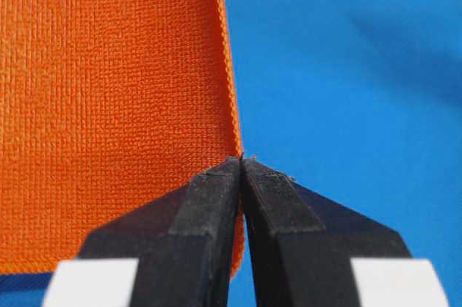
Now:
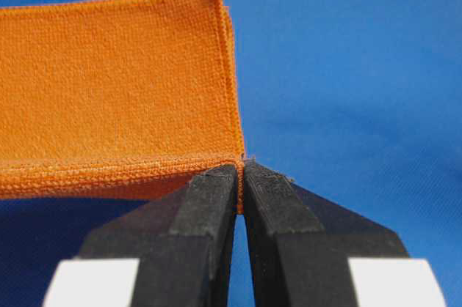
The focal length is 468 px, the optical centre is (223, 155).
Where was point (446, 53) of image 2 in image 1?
out of view
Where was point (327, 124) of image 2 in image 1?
out of view
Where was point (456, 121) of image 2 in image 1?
out of view
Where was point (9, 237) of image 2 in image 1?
out of view
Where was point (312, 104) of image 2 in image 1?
out of view
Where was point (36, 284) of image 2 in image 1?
out of view
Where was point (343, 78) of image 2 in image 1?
out of view
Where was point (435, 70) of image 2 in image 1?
out of view
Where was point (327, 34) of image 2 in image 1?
out of view
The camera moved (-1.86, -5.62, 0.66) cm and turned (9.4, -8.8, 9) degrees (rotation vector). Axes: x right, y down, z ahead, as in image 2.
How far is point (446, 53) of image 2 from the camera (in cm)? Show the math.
Match in image 1: out of view, so can't triangulate
Estimated depth ≈ 25.4 cm
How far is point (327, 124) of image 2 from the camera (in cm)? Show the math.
Match in image 1: out of view, so can't triangulate
Estimated depth ≈ 23.2 cm
